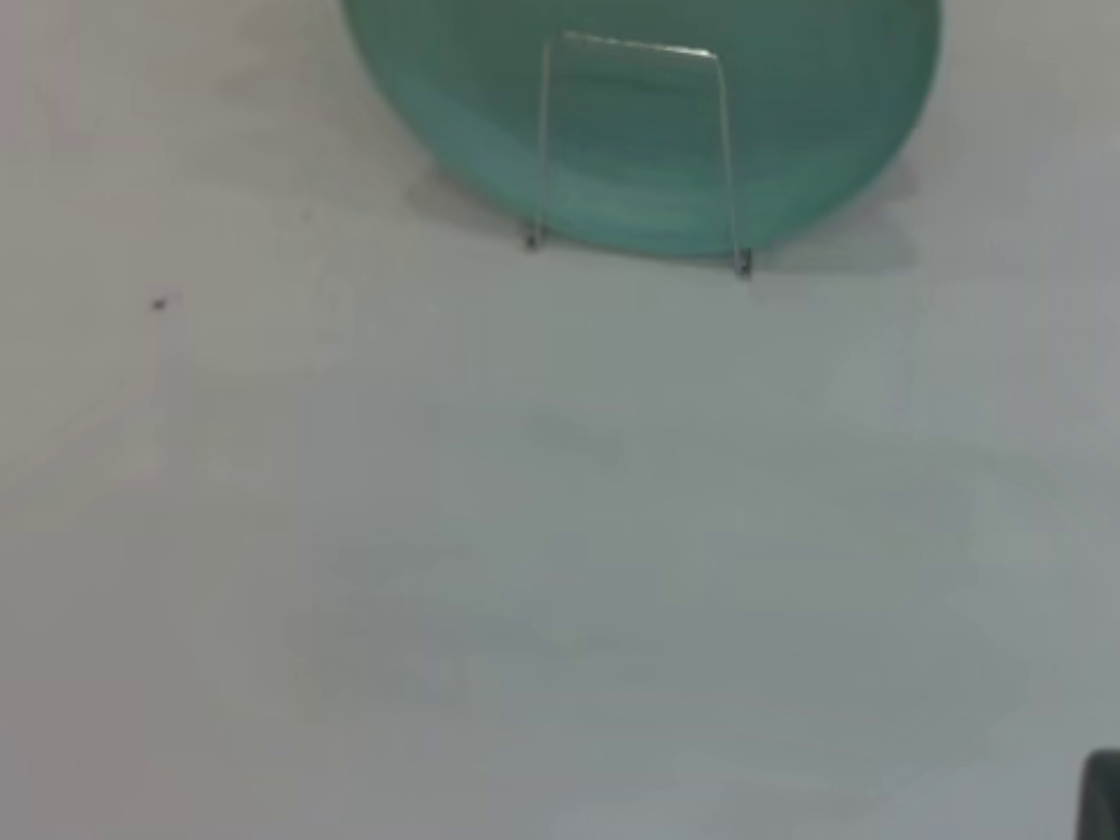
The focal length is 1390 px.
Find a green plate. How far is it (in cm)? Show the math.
Location: (457, 40)
Edges: (398, 111), (921, 111)
Size in pixels = 921 − 398 = 523 px
Real size ≈ 19.9 cm
Distance = focal length × real size / size in pixels = 1390 × 19.9 / 523 = 52.9 cm
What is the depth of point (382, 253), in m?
0.547
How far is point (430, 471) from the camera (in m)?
0.496
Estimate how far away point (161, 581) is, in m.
0.469
